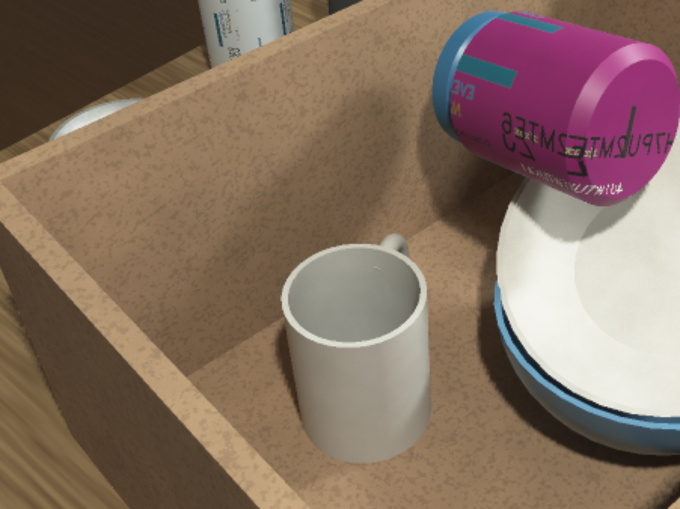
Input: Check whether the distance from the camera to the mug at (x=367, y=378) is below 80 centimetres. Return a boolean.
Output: true
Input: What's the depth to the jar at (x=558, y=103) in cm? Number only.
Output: 42.7
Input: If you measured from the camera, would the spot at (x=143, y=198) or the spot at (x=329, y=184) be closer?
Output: spot at (x=143, y=198)
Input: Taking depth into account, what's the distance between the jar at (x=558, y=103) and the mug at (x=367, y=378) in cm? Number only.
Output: 15.1
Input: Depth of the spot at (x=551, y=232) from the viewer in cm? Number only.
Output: 51.1
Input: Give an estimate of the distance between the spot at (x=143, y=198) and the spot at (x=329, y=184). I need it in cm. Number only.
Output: 11.5
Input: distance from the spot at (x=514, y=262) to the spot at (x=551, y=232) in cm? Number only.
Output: 2.8
